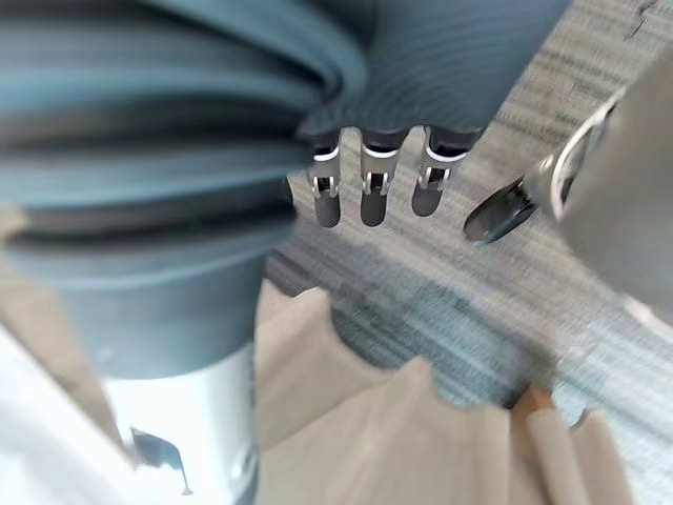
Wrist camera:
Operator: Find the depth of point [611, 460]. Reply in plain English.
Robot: Estimated at 39.1 cm.
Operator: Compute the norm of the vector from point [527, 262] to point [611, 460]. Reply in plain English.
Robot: 29.4 cm or so.
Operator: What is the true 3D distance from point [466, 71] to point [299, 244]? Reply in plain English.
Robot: Just about 62.6 cm.
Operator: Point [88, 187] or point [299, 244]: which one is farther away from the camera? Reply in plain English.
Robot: That would be point [299, 244].
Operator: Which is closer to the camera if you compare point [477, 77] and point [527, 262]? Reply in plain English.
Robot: Point [477, 77], I think.
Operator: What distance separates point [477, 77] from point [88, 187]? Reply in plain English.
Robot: About 8.1 cm apart.
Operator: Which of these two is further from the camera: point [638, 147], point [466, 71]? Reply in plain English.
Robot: Point [638, 147] is the farther one.
